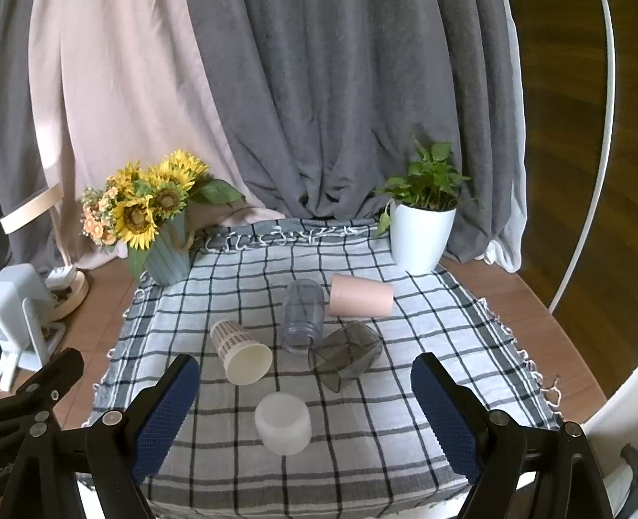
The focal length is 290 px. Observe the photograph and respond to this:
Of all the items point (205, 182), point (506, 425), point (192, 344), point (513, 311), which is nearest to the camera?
point (506, 425)

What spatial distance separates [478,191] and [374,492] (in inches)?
22.98

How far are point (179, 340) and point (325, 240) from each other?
16.27 inches

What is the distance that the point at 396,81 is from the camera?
1.751ft

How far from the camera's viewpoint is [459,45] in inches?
16.63

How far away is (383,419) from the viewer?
0.34 meters

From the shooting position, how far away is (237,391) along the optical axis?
382mm

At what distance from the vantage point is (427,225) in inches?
21.14

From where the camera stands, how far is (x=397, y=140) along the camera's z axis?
632mm

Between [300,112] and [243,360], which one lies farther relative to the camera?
[300,112]

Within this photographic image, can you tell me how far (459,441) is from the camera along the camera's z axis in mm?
69

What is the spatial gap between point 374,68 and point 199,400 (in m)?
0.71

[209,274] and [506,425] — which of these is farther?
[209,274]

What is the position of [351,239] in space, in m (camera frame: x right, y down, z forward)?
(0.080, -0.049, 0.726)

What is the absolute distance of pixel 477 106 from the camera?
46.4 centimetres

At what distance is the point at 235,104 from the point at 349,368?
556 millimetres

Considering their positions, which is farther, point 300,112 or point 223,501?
point 300,112

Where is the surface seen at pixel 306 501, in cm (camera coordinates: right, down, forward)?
(-1.1, 27.2, 25.1)

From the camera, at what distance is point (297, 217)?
2.441 feet

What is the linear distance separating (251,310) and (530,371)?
1.683ft

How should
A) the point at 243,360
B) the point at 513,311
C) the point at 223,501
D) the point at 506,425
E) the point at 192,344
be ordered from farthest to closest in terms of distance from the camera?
1. the point at 513,311
2. the point at 192,344
3. the point at 243,360
4. the point at 223,501
5. the point at 506,425

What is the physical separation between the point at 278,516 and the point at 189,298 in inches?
17.34

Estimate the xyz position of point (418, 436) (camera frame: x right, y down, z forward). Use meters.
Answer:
(0.132, 0.226, 0.314)
